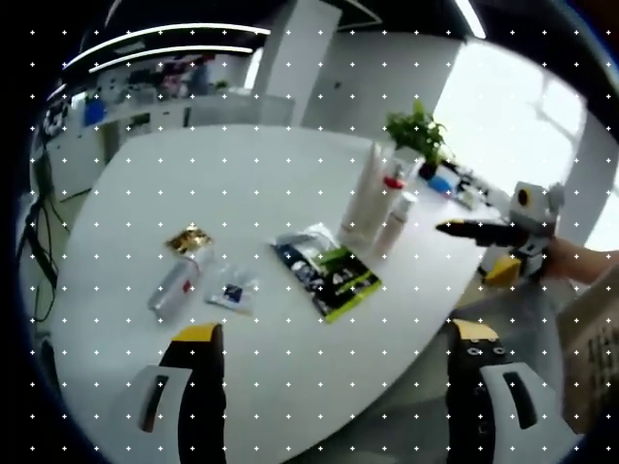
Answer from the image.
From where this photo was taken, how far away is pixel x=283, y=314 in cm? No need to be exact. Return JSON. {"estimate_cm": 23}
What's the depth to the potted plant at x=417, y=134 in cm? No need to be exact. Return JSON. {"estimate_cm": 87}
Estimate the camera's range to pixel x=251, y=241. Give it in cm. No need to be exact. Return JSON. {"estimate_cm": 31}
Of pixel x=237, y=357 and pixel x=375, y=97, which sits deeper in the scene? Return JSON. {"estimate": "pixel x=375, y=97"}
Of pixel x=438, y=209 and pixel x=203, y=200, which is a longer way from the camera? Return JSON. {"estimate": "pixel x=438, y=209"}
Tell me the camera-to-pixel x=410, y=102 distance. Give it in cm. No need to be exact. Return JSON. {"estimate_cm": 201}
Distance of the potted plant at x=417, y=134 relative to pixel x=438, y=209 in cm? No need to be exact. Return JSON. {"estimate_cm": 46}
